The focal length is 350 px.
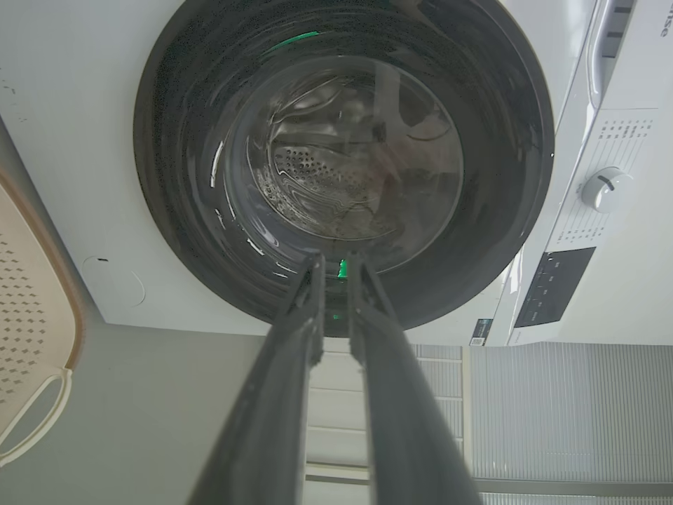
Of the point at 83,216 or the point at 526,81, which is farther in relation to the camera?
the point at 83,216

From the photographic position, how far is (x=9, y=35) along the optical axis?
0.368m

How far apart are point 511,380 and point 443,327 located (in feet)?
6.261

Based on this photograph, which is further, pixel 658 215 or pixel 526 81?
pixel 658 215

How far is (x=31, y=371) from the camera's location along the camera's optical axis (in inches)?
16.39

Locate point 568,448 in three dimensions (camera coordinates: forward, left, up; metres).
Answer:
(1.734, -1.201, -1.017)

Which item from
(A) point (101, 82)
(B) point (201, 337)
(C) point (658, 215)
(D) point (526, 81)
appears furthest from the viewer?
(B) point (201, 337)

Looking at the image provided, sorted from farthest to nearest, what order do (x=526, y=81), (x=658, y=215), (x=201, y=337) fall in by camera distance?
1. (x=201, y=337)
2. (x=658, y=215)
3. (x=526, y=81)

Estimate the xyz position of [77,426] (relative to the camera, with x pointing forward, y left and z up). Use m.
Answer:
(0.627, 0.476, -0.319)

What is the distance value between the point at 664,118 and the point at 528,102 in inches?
7.78

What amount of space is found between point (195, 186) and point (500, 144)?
1.189 feet

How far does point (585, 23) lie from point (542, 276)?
1.080 ft

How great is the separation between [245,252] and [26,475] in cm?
50.0

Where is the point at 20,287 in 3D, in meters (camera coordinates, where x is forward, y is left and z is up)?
(0.413, 0.385, -0.043)

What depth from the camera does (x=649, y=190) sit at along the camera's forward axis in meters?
0.437

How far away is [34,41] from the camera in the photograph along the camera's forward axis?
1.213 feet

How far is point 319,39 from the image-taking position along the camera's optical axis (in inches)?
13.46

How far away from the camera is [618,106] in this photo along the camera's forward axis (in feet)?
1.192

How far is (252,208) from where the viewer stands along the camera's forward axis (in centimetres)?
50.7

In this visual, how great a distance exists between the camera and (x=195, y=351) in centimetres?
105.0

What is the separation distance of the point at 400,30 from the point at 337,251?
0.314 meters

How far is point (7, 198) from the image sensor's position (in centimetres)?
34.6

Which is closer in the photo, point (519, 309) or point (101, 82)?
point (101, 82)
